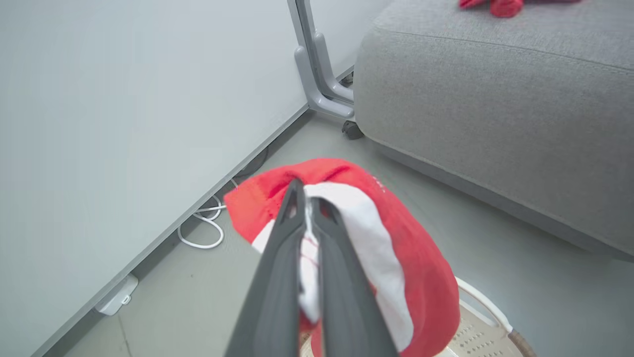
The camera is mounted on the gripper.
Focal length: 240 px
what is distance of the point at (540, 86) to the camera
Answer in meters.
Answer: Approximately 0.268 m.
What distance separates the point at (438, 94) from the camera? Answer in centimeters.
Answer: Somewhere near 35.9 cm.
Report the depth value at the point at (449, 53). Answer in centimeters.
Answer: 32.7 cm or so.
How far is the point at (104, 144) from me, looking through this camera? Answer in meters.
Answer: About 0.406 m from the camera.
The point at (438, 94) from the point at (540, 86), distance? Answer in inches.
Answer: About 4.7 in apart.
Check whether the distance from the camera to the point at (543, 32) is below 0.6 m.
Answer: yes
